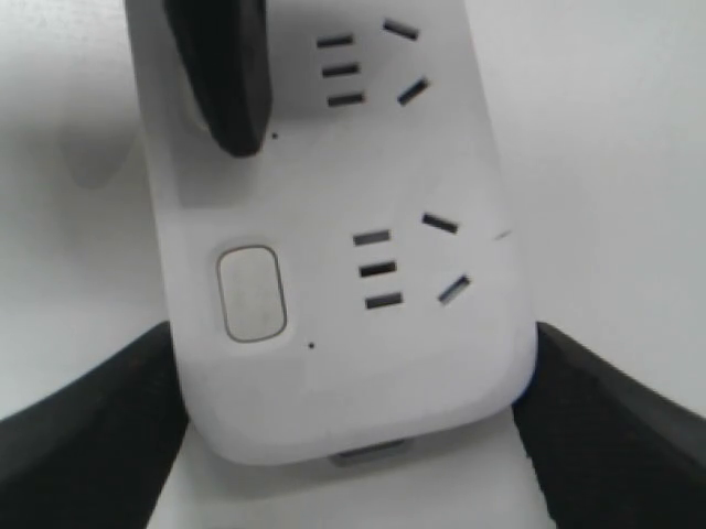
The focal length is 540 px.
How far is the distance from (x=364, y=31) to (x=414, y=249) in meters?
0.05

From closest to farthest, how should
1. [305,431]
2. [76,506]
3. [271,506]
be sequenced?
[76,506] → [305,431] → [271,506]

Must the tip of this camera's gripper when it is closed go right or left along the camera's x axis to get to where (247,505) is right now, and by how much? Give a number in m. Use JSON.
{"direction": "left", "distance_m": 0.025}

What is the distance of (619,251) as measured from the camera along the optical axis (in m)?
0.14

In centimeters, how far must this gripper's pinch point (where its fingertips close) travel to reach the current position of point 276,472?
2.9

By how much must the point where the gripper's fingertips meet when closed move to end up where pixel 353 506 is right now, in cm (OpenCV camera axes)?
(-0.1, 3.0, 0.7)

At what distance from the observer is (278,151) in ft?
0.35

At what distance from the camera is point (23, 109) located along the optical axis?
0.14 m

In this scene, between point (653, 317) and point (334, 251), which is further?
point (653, 317)

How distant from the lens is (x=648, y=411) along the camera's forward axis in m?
0.08

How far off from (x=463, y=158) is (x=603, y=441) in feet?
0.18

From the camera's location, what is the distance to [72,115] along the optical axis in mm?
139

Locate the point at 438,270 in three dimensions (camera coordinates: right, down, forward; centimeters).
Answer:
(1.7, 0.6, 10.5)

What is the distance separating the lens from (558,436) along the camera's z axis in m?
0.10

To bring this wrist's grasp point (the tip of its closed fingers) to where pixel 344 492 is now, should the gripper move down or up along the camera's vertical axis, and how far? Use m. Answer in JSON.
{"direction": "down", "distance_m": 0.027}

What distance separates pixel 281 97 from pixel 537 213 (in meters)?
0.08

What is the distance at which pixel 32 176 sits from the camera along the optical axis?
13.6 cm

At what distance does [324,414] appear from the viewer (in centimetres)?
9.9

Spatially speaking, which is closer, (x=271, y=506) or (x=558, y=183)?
(x=271, y=506)

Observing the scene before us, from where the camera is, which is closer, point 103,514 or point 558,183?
point 103,514

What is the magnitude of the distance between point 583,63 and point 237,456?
0.441ft

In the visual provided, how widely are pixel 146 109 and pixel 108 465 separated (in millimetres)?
65

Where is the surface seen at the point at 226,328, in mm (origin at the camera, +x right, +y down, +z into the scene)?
(-23, 16, 100)

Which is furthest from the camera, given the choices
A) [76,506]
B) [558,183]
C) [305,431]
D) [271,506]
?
[558,183]

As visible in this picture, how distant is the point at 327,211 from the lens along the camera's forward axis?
0.10m

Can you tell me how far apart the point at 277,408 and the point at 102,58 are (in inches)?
4.03

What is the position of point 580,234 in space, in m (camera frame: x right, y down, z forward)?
(0.061, -0.002, 0.145)
